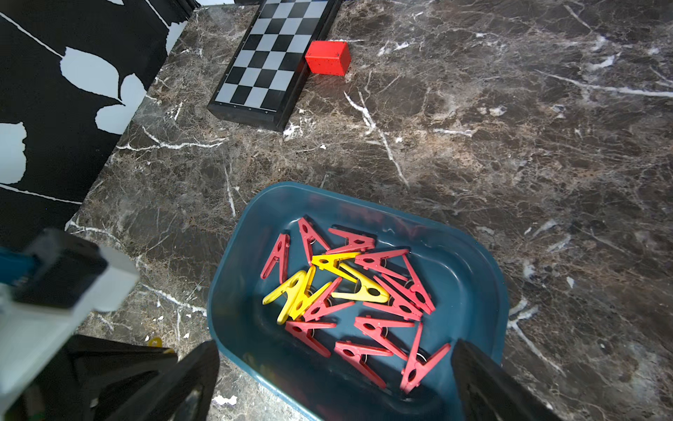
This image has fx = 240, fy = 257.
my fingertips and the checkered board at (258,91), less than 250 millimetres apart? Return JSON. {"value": false}
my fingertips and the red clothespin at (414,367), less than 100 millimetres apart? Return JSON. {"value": false}
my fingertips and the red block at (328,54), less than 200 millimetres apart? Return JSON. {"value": false}
